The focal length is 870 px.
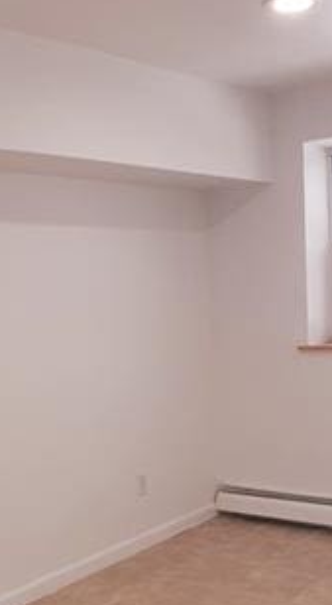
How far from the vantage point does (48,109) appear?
3.54m

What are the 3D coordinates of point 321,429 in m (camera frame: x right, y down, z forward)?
(0.87, 0.71, 4.76)

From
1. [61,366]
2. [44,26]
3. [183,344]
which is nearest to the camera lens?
[44,26]

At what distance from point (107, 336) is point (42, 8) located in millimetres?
1702

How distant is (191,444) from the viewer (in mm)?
5007

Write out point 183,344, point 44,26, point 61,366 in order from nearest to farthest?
point 44,26 < point 61,366 < point 183,344

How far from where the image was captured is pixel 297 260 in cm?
482

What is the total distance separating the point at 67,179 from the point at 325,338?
1693 mm

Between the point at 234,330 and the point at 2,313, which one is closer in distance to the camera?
the point at 2,313

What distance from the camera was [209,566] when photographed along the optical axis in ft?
13.9

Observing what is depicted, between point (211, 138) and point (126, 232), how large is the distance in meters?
0.64

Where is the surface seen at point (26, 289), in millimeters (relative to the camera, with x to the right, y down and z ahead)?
(-618, -43, 3982)

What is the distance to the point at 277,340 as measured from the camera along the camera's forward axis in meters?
4.92

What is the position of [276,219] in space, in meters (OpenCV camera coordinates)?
(0.61, -0.44, 4.90)

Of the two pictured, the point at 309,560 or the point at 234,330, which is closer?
the point at 309,560

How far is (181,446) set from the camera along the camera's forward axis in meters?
4.92

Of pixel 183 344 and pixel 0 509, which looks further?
pixel 183 344

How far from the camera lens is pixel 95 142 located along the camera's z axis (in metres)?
3.75

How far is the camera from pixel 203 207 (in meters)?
5.18

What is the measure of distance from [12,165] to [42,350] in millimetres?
815

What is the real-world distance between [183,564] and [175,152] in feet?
6.59

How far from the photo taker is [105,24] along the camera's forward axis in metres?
3.39

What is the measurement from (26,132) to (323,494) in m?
2.56
